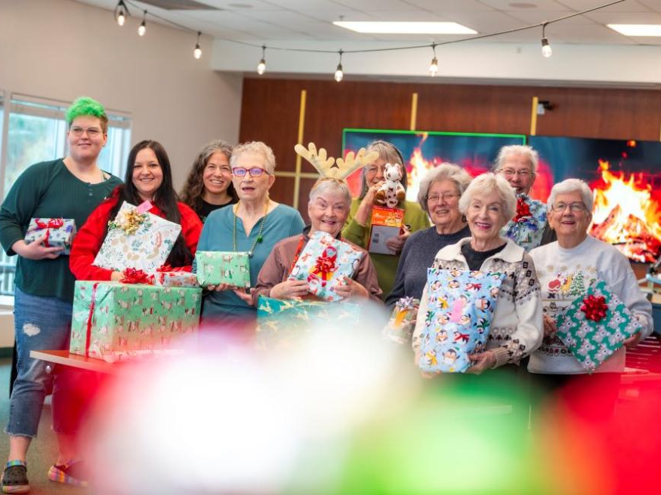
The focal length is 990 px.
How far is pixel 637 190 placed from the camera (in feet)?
32.0

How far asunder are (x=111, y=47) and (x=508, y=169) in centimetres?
621

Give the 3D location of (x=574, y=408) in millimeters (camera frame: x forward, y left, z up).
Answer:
(3897, -963, -636)

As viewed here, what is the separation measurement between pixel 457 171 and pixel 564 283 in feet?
2.02

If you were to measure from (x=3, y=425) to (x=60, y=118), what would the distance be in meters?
3.98

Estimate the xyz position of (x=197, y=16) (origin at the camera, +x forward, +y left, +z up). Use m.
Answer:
(9.45, 1.27, 2.21)

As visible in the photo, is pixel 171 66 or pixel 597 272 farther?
pixel 171 66

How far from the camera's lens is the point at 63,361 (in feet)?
12.4

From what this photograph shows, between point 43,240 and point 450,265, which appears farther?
point 43,240

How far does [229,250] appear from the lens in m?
4.11

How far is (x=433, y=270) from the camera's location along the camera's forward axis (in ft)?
11.4

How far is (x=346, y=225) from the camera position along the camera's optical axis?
4367 mm

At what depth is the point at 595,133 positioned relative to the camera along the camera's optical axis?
33.0ft

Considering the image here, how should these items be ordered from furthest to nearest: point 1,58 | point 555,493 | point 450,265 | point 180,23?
point 180,23 > point 1,58 > point 555,493 > point 450,265

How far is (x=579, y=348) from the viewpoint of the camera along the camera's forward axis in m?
3.82

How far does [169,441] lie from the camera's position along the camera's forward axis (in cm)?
426

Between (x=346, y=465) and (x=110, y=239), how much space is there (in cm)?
131

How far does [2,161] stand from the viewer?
863 centimetres

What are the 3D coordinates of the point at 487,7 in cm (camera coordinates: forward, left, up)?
(805, -128, 196)

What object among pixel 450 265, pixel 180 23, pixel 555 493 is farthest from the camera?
pixel 180 23

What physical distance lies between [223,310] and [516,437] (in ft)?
4.20

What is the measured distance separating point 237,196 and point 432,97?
6124mm

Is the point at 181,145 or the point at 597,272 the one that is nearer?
the point at 597,272
